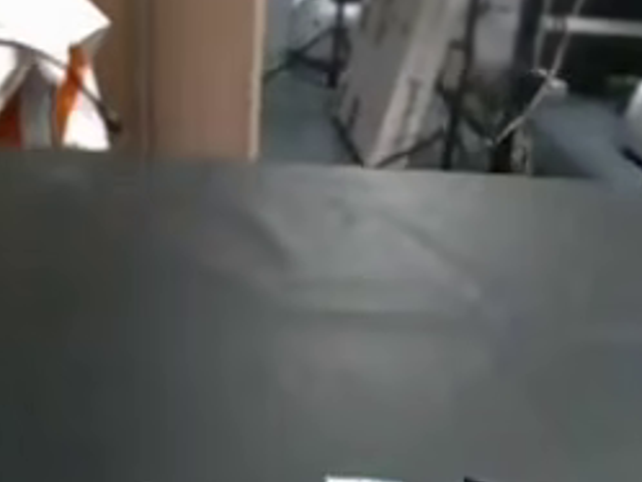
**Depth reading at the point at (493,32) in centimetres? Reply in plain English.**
246.7 cm.

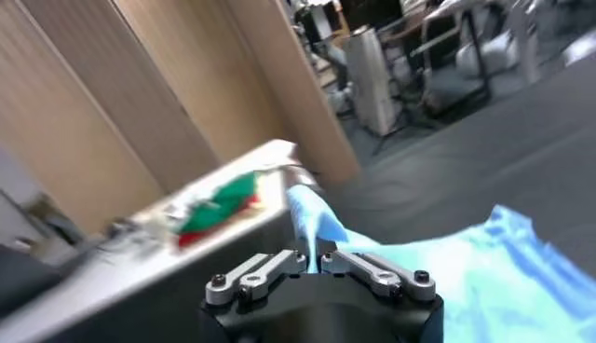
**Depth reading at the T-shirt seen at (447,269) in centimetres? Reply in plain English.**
30.0 cm.

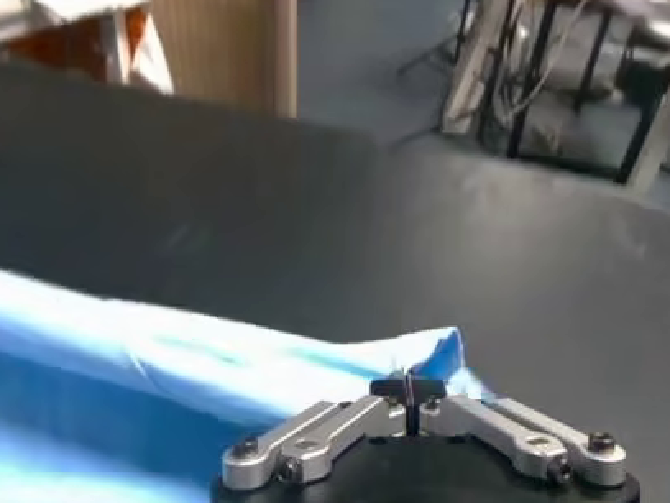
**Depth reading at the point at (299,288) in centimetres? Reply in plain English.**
37.9 cm.

